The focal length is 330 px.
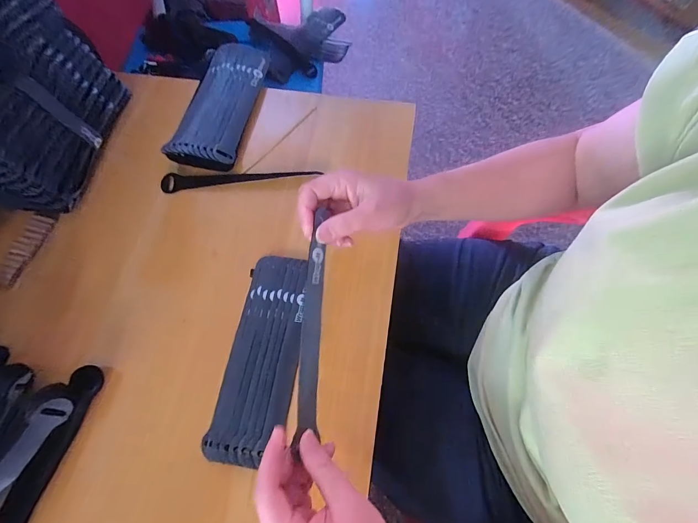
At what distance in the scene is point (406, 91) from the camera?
1.229 meters

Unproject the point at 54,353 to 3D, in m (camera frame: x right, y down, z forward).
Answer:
(-0.338, 0.106, 0.378)

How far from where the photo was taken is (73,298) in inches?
15.66

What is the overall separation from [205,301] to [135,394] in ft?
0.437

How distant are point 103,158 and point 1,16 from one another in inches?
6.35

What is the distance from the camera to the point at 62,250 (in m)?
0.405

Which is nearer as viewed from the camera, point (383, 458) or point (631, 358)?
point (631, 358)

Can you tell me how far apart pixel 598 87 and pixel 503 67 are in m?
0.499

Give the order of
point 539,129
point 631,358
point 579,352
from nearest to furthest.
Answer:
point 631,358
point 579,352
point 539,129

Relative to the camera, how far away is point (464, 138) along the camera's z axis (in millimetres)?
1171

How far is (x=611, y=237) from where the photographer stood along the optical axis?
0.218 m

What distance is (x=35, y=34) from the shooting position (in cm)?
38.9

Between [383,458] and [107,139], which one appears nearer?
[383,458]

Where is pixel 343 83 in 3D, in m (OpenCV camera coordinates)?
(-0.020, -0.689, 1.272)

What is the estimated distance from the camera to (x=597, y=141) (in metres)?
0.344

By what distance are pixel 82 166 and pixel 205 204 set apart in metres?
0.166

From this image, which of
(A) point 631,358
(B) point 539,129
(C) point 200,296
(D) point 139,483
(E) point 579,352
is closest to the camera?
(A) point 631,358

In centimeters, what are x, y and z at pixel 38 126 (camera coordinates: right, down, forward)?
(-35.9, -15.6, 38.1)

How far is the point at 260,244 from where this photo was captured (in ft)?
1.475

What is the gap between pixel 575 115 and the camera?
1.396m

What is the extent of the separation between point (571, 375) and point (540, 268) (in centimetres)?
18.9

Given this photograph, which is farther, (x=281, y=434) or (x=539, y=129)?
(x=539, y=129)

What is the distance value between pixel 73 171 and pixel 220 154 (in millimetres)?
183
